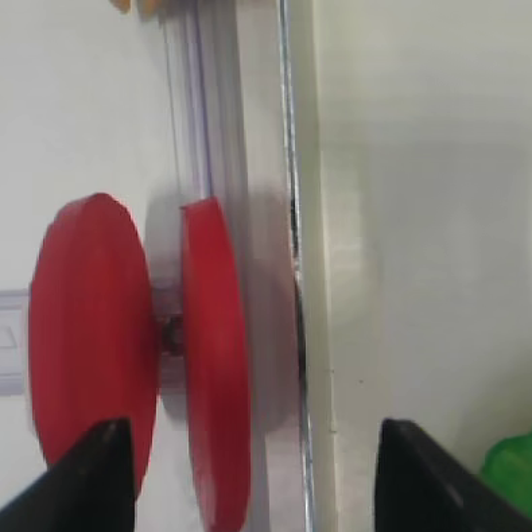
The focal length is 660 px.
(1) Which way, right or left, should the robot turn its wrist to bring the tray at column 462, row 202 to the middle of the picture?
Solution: Right
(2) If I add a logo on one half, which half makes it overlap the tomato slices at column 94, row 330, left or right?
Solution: Left
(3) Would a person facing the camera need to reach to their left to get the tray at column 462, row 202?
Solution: Yes
